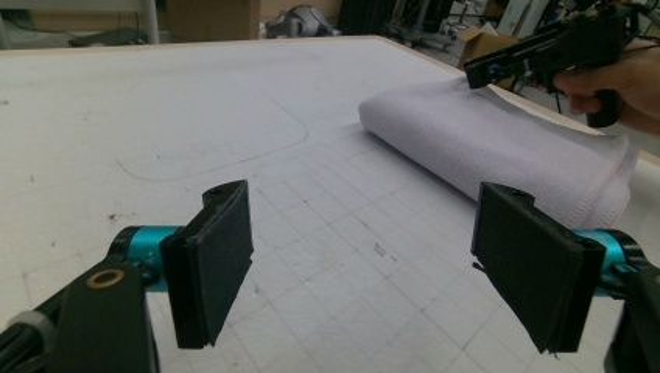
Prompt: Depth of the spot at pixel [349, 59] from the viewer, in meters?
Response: Depth: 0.474 meters.

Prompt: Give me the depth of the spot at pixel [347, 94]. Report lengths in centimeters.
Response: Roughly 37.3 centimeters.

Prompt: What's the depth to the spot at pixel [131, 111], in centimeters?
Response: I'd say 26.5 centimeters.

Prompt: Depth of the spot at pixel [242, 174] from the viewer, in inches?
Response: Close to 8.9 inches.

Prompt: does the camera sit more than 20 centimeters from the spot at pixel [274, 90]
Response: Yes

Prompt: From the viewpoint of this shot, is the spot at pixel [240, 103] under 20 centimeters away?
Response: No

